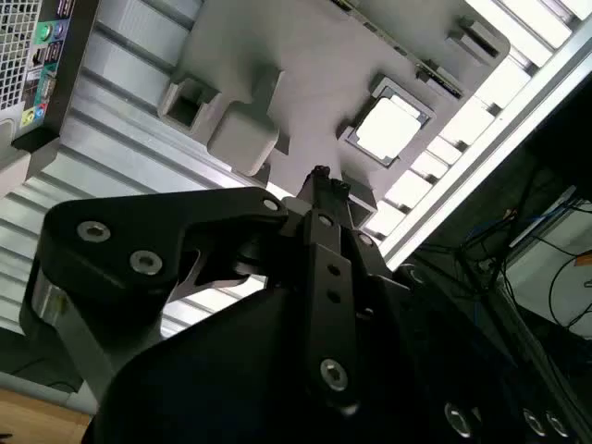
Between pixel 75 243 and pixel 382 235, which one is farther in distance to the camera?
pixel 382 235

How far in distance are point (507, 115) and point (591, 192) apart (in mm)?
864

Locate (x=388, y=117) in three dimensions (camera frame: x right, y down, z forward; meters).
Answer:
(0.077, -0.084, 0.302)

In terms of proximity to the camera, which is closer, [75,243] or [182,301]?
[75,243]

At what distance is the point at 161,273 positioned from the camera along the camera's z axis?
7.5cm

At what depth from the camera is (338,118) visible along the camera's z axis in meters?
0.32

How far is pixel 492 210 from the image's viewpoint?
4.363ft

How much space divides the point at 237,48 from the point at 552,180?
4.356 ft

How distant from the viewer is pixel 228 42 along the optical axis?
287mm

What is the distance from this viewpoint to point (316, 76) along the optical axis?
0.983 feet

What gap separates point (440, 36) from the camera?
0.28 meters

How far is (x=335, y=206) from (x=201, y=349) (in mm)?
94

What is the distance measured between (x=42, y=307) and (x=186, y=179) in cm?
29.2

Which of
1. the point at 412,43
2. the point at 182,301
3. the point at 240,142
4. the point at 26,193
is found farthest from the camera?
the point at 182,301

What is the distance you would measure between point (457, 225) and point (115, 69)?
4.309 ft

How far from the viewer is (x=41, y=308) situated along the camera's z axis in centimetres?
7.8

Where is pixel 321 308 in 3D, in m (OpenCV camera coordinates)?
(0.006, 0.019, 0.080)

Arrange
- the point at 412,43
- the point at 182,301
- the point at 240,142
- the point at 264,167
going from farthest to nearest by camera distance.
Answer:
1. the point at 182,301
2. the point at 264,167
3. the point at 412,43
4. the point at 240,142

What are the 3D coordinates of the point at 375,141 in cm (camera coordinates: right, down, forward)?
(6.9, -6.7, 31.4)

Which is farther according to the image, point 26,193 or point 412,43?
point 26,193

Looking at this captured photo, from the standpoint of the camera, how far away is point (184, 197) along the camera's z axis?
0.10 meters

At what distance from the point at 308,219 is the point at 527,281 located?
1504mm

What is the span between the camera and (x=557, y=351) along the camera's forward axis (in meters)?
1.62
